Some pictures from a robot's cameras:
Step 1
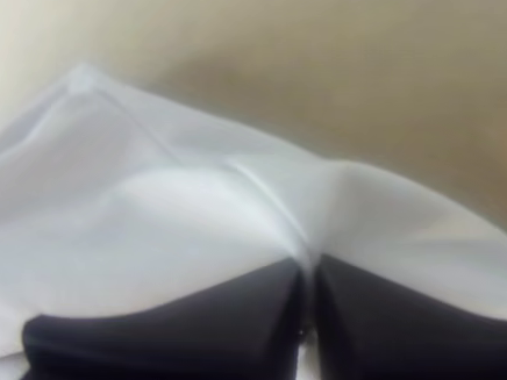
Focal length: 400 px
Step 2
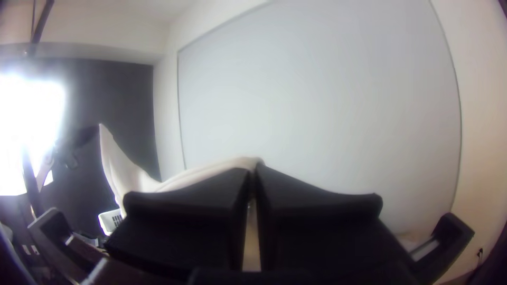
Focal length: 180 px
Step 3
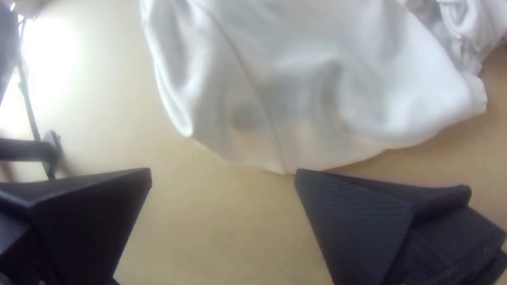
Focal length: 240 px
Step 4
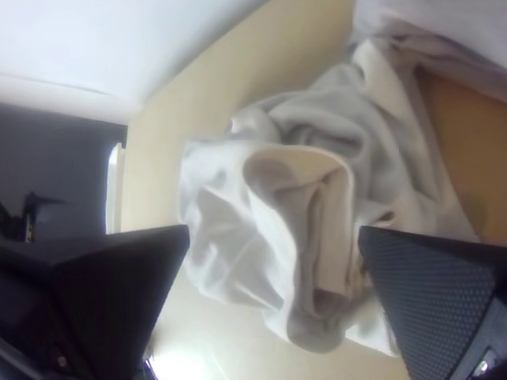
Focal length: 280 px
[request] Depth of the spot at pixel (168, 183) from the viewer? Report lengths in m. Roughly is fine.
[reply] 0.50
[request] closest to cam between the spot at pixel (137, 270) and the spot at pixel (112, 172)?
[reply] spot at pixel (137, 270)
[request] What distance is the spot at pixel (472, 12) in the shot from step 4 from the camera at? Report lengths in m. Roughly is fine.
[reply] 0.09
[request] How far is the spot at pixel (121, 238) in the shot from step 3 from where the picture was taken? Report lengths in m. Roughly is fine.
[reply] 0.08
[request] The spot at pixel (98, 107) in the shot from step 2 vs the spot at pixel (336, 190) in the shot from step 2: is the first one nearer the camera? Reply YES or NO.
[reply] NO
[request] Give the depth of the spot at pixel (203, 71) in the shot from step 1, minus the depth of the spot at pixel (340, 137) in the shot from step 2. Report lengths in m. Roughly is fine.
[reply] -0.56
